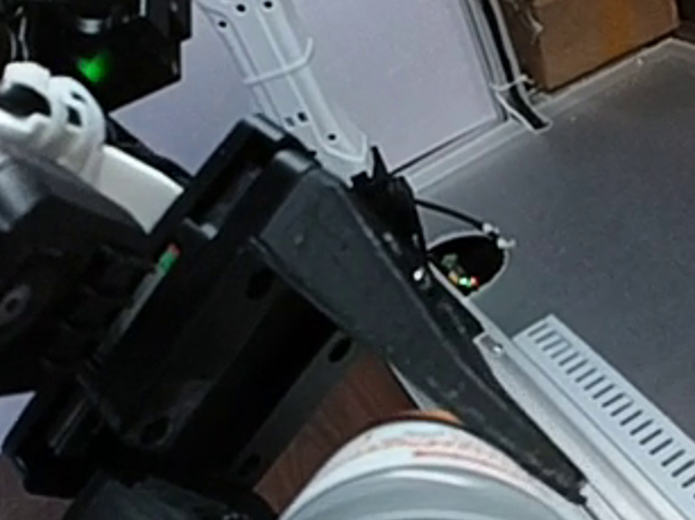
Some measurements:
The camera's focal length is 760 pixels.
The surface at (539,220) sits 69.2 centimetres from the camera.
The 3D distance between the surface at (100,484) and the surface at (150,306) comes to 3.9 centimetres.
The range from the camera to the surface at (100,484) is 14.9 centimetres.
The distance between the lens and the surface at (28,130) is 11.5 centimetres.
In this image, the depth of the surface at (114,57) is roughly 23.7 centimetres.
Taking depth into account, the surface at (195,505) and the surface at (114,57) are 14.9 centimetres apart.
